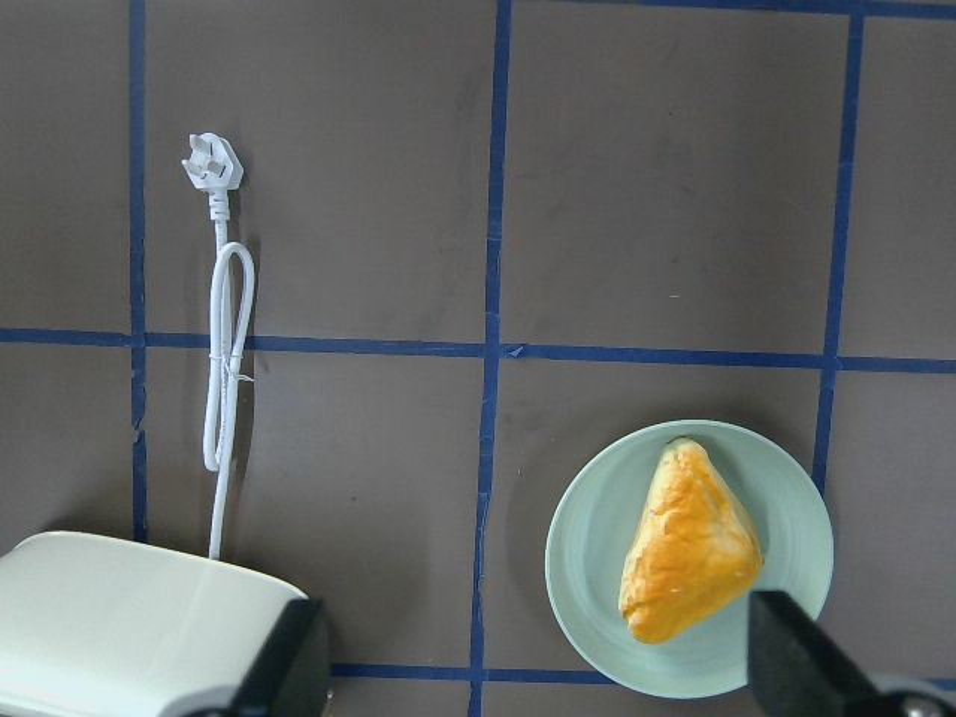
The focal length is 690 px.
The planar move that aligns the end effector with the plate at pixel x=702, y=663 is 0.146 metres to the right and 0.192 metres down.
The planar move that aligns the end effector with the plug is 0.189 metres to the left and 0.156 metres up.
